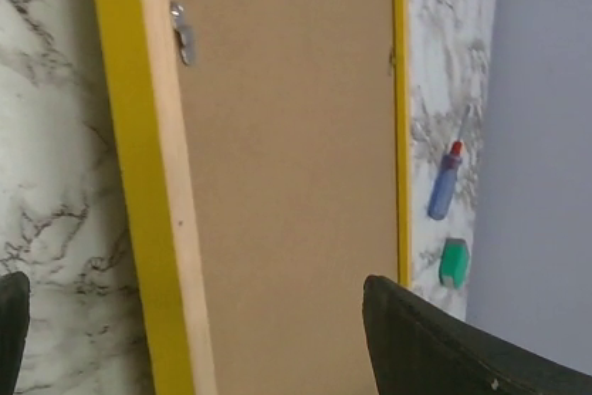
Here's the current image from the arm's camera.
Check whether the metal clip at 189,60 sits less than 150 mm away from the jaw tips. Reply YES or NO. YES.
